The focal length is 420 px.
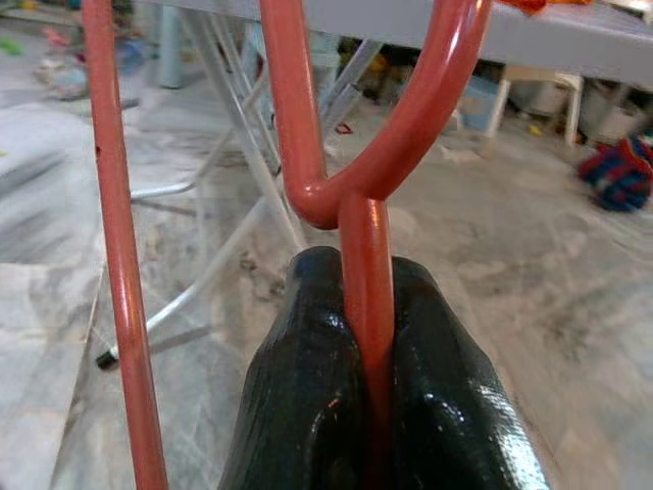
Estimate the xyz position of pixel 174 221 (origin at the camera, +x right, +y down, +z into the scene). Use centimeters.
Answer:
(-41.3, -6.3, 108.9)

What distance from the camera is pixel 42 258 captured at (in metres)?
0.916

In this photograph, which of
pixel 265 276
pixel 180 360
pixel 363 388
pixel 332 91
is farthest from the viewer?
pixel 265 276

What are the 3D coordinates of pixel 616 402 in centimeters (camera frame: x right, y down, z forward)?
(69.9, 38.6, 100.2)

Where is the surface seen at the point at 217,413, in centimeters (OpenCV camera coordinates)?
(-21.2, 31.9, 77.2)

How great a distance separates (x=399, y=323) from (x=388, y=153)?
0.087ft

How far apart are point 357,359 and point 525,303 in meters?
1.256

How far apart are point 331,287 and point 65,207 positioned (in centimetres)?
118.0

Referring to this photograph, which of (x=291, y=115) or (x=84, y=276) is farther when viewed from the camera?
(x=84, y=276)

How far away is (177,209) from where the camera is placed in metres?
1.119

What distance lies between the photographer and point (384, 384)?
0.206ft

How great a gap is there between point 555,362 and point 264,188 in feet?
2.869

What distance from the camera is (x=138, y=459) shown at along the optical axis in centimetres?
11.9

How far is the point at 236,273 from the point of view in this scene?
1.011 metres

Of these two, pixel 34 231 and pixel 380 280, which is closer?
pixel 380 280

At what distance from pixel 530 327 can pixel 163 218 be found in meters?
1.026

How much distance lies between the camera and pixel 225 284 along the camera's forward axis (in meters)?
0.981

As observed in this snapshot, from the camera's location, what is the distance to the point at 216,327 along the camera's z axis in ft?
2.936

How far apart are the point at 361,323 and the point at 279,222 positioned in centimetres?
65.4

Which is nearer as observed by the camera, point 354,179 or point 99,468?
point 354,179

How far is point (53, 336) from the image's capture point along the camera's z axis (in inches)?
31.72

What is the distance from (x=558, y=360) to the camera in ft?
3.450

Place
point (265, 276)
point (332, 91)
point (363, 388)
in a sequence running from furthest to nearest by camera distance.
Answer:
point (265, 276), point (332, 91), point (363, 388)
